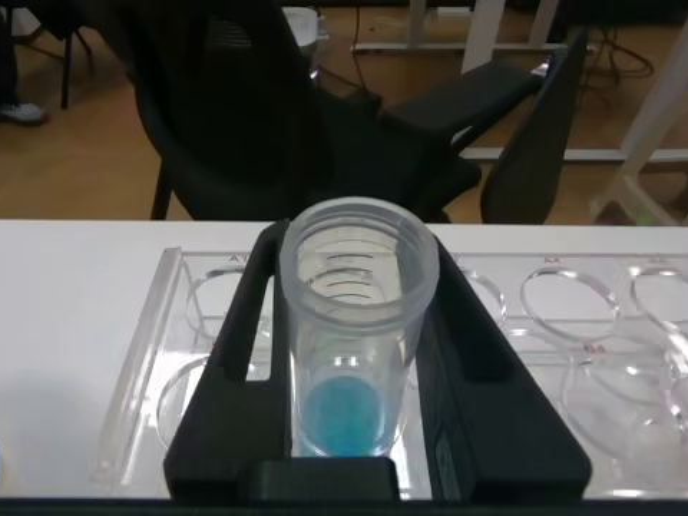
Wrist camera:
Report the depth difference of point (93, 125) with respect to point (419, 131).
122 cm.

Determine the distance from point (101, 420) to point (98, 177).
150 cm.

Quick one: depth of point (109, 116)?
174 cm.

